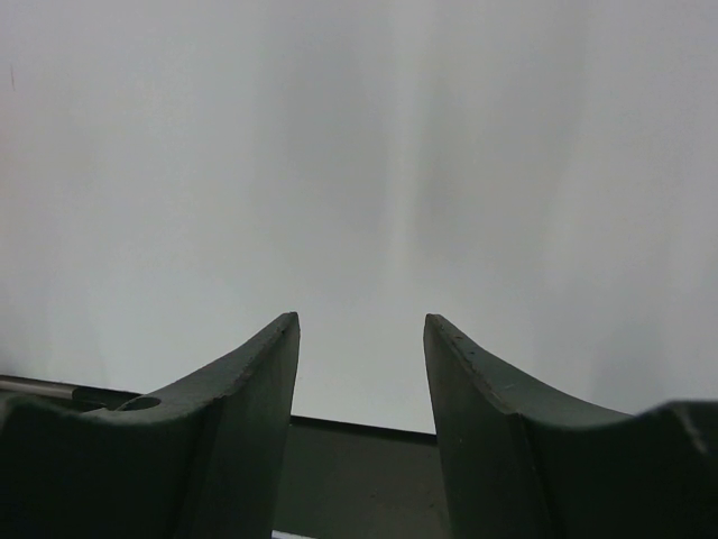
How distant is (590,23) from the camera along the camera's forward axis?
1.096 feet

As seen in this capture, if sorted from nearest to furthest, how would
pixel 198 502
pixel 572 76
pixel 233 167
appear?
pixel 198 502 → pixel 572 76 → pixel 233 167

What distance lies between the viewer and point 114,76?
0.415 metres

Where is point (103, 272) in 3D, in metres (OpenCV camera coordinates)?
(-0.263, 0.007, 0.444)

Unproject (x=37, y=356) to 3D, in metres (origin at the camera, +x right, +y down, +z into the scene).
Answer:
(-0.354, 0.098, 0.476)

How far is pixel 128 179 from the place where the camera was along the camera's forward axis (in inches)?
16.74

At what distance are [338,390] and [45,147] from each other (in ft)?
1.219

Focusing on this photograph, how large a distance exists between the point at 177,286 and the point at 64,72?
0.229 meters

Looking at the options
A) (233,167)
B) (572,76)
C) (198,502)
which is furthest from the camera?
(233,167)

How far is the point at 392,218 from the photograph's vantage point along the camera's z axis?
382 millimetres

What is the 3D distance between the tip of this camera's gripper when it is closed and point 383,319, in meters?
0.250

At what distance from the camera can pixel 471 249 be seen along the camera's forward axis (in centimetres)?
37.4

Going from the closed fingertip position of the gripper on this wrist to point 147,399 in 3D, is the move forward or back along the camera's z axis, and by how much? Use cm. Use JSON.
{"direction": "back", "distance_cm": 7.2}

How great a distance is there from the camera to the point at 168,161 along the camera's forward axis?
41.5 centimetres

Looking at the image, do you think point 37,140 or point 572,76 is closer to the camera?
point 572,76

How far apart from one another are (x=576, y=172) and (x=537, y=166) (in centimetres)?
2.9

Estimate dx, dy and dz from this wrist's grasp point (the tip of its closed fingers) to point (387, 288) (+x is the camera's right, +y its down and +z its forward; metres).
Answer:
(0.019, 0.002, 0.243)

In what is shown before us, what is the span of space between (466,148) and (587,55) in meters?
0.109

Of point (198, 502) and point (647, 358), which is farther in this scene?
point (647, 358)

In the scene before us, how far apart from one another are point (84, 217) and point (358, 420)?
1.091 ft

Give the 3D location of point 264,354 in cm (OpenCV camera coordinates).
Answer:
(-2.4, 2.1, 10.6)

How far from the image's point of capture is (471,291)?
37.9 cm

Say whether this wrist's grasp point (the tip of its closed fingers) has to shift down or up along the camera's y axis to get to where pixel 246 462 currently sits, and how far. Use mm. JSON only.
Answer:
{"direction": "down", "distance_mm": 22}

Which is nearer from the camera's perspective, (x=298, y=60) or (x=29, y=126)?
(x=298, y=60)

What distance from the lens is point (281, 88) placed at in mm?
385

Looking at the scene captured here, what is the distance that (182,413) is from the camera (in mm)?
67

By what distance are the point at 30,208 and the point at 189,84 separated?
0.707 feet
